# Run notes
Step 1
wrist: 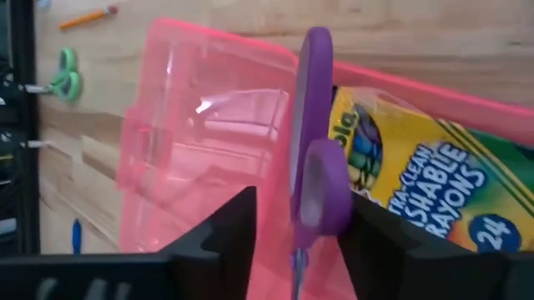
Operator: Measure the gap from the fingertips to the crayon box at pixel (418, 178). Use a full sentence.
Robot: The crayon box at pixel (418, 178) is located 3.0in from the end effector's fingertips.
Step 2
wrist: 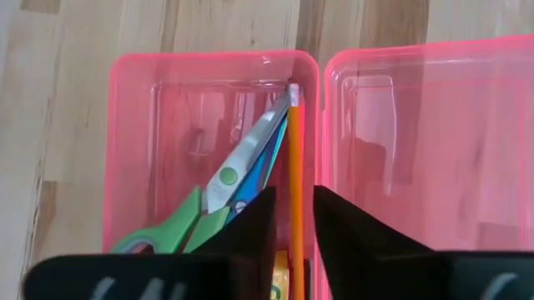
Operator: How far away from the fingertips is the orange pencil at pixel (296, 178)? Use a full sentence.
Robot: The straight-line distance between the gripper tips and the orange pencil at pixel (296, 178) is 2.0in.
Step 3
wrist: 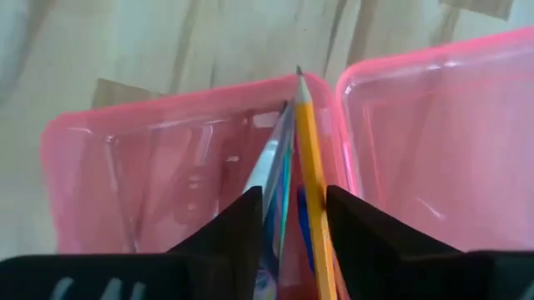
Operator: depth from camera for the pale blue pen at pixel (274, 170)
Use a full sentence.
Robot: From the viewpoint of this photo, the pale blue pen at pixel (274, 170) is 4.5in away.
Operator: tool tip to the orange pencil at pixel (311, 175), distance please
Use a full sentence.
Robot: The straight-line distance between the gripper tips and the orange pencil at pixel (311, 175) is 0.4in.
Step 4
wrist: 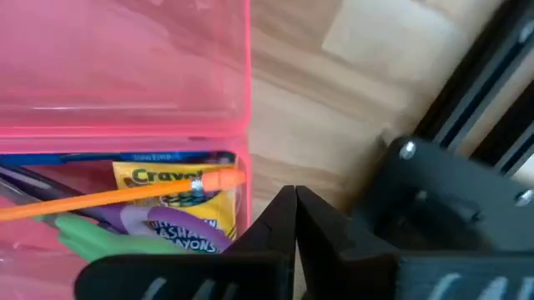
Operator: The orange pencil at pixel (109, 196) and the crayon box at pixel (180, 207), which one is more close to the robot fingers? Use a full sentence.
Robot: Among the orange pencil at pixel (109, 196) and the crayon box at pixel (180, 207), the end effector's fingertips are closer to the crayon box.
